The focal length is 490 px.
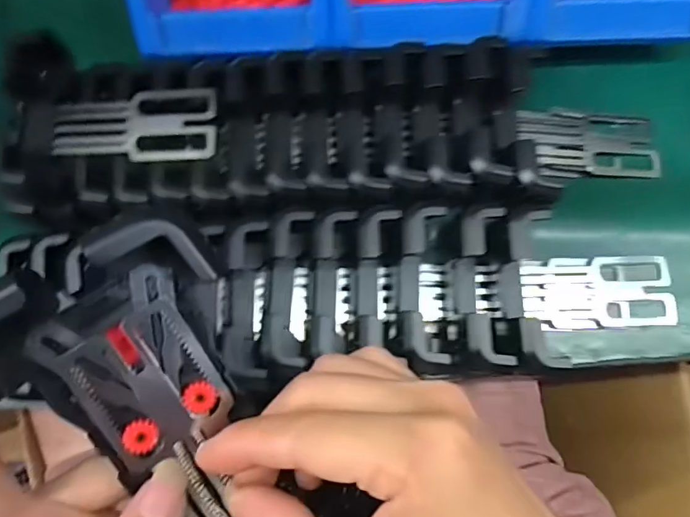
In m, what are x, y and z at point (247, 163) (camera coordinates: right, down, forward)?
(-0.056, -0.055, 0.283)

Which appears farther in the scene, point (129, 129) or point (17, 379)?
point (129, 129)

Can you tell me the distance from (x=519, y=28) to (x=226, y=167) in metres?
0.20

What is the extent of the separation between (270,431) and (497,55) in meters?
0.26

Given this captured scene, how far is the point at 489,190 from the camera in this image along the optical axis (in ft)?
0.93

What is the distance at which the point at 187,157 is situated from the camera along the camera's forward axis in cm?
28.0

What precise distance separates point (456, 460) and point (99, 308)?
12.6 cm

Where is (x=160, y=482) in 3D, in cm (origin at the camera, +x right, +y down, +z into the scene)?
(-6.5, 7.9, 16.9)

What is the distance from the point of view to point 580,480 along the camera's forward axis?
0.44 meters

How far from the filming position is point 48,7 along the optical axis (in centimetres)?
37.9

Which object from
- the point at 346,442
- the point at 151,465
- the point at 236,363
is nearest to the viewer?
the point at 346,442

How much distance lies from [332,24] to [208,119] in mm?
97

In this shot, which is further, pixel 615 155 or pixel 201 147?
pixel 615 155

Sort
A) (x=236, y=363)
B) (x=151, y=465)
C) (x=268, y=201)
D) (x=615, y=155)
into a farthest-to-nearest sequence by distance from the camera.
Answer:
1. (x=615, y=155)
2. (x=268, y=201)
3. (x=236, y=363)
4. (x=151, y=465)

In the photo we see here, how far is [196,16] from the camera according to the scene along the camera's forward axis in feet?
1.01

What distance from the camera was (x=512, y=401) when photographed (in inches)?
16.31

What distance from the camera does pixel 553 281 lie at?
30.7 cm

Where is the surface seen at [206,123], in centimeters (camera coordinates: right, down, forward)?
(-8.1, -7.9, 28.7)

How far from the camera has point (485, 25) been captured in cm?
31.1

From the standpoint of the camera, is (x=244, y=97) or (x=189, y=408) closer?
(x=189, y=408)

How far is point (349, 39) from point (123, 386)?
24.3 centimetres

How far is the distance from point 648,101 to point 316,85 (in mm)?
239

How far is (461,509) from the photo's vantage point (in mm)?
131
